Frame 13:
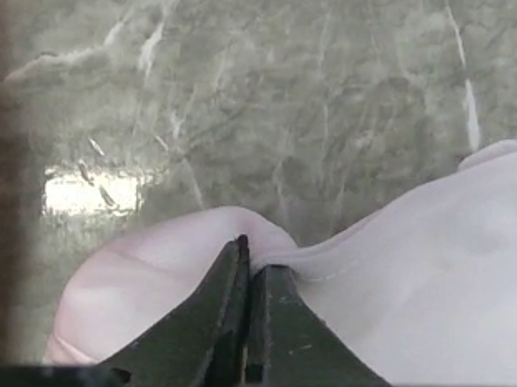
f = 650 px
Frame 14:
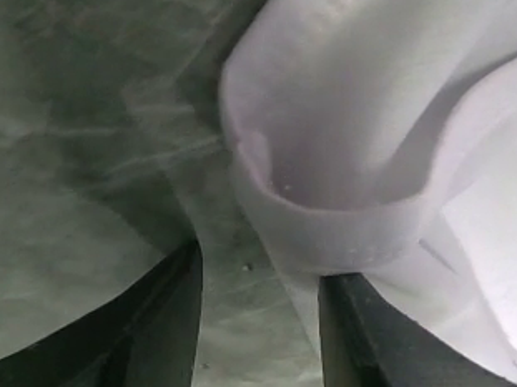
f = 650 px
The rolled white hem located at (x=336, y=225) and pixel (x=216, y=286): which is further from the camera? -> Pixel (x=216, y=286)
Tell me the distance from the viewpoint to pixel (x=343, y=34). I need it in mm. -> 113 millimeters
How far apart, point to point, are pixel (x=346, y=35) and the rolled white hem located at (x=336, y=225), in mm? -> 40 millimeters
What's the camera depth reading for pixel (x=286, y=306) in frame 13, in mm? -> 104 millimeters
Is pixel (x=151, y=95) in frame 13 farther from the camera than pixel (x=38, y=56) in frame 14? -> Yep
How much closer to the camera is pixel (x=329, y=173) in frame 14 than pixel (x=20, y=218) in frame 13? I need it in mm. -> 131 millimeters
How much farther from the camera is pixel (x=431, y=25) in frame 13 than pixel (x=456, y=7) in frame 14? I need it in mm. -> 174 millimeters
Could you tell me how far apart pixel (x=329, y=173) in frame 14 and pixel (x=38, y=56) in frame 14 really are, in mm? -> 59 millimeters
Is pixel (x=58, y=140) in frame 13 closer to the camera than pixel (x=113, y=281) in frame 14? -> Nope
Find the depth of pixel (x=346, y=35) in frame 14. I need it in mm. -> 113 millimeters
